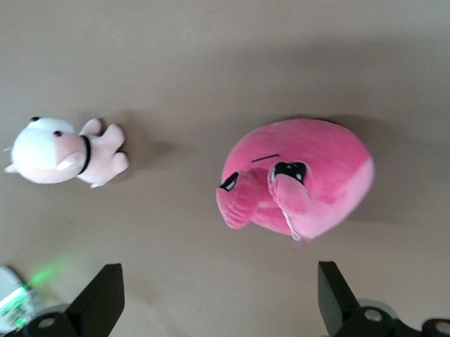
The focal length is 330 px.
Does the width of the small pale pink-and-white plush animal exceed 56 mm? Yep
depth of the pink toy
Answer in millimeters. Around 309 mm
